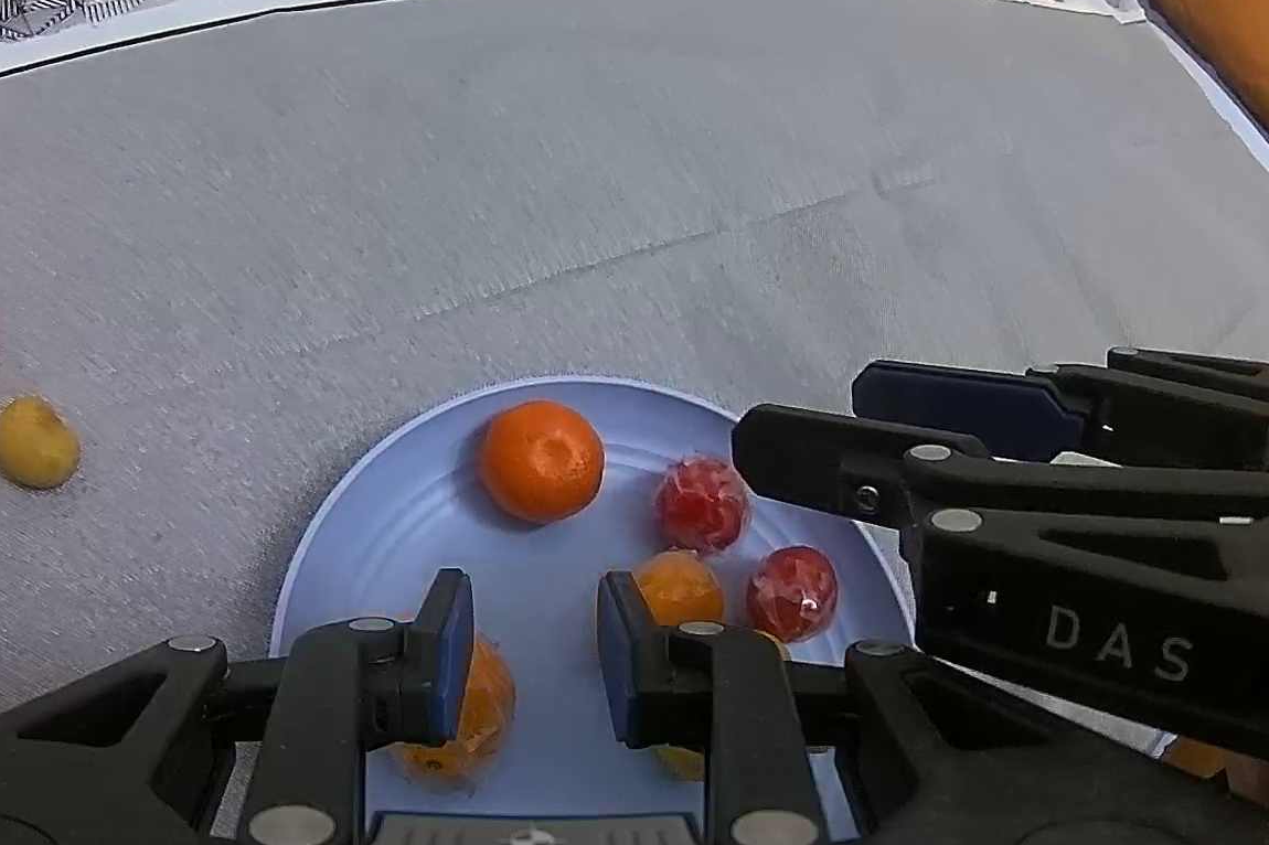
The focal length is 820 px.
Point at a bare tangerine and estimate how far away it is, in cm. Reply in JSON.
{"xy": [542, 461], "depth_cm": 24.9}
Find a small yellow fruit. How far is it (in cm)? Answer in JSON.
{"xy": [34, 441], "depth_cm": 21.5}
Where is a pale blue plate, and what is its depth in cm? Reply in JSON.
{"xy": [365, 538], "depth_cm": 23.5}
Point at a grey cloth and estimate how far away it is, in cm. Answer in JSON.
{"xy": [564, 230], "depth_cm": 34.5}
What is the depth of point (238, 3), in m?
0.384
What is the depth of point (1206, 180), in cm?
61.5
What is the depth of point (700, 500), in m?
0.259
